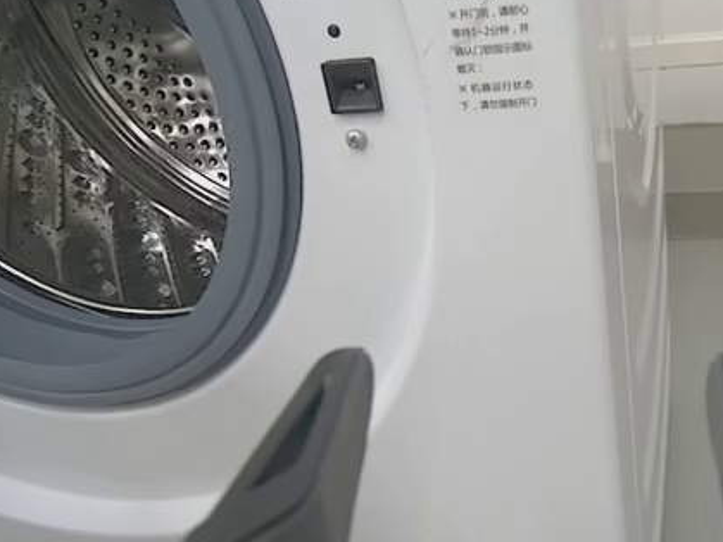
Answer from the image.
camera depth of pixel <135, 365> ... 468 mm
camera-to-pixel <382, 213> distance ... 370 mm
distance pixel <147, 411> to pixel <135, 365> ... 36 mm
